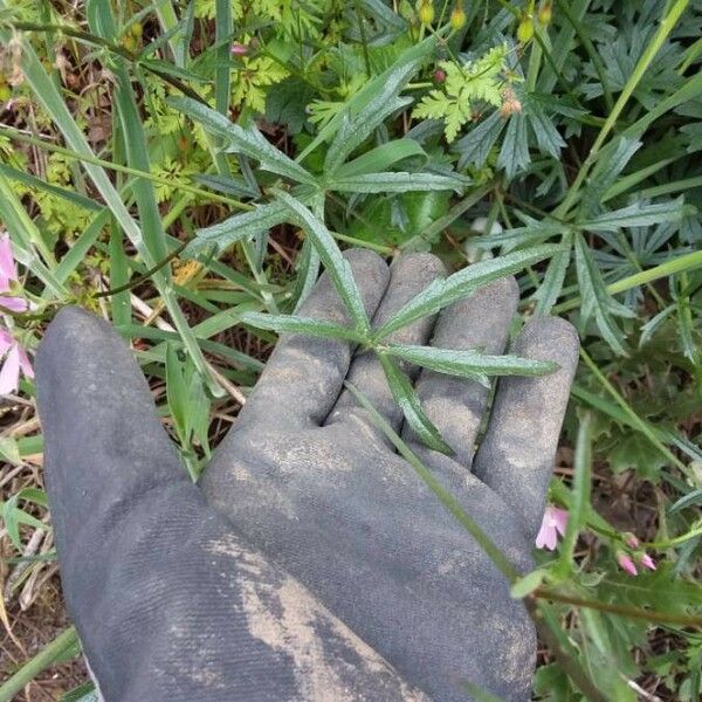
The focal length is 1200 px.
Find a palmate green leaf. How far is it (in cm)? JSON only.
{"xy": [463, 284], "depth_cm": 36.6}
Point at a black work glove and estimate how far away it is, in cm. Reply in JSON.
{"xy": [304, 513], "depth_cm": 35.5}
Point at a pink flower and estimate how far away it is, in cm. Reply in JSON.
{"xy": [551, 528], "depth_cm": 41.0}
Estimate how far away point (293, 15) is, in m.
0.401
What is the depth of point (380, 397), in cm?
39.1
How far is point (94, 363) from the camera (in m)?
0.333
